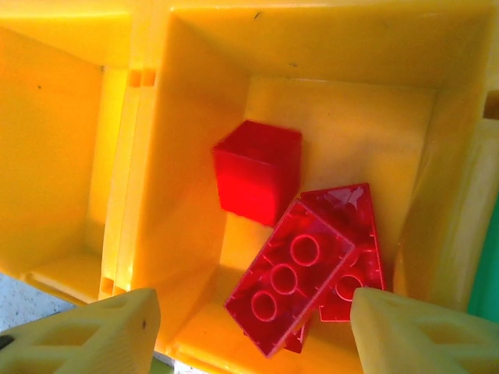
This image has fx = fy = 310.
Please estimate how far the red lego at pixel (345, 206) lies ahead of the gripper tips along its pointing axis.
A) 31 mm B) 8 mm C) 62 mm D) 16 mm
C) 62 mm

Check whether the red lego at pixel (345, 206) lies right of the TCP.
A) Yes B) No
A) Yes

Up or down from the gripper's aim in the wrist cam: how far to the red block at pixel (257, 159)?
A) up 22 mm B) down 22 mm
A) up 22 mm

